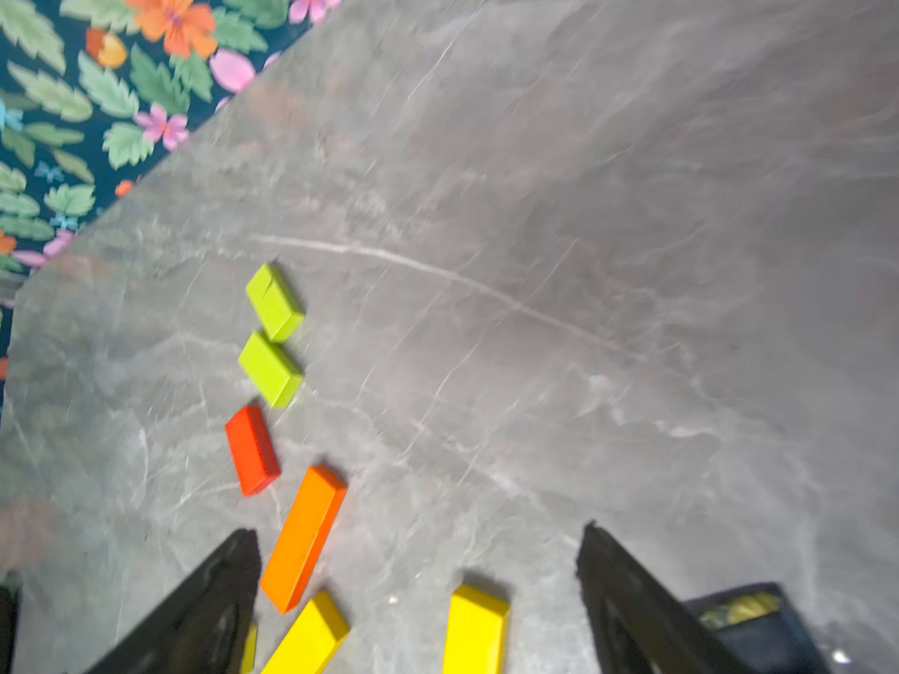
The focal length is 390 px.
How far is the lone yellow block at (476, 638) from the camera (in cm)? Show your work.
Physical span ≈ 3.1 cm
Edge pixels: (447, 635), (506, 641)
Apparent span = √((506 - 447)² + (641 - 635)²) = 59 px
Distance = focal length × physical span / apparent span = 390 × 3.1 / 59 = 20.5 cm
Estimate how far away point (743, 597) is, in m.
0.168
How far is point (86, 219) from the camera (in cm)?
56.2
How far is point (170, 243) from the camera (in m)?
0.450
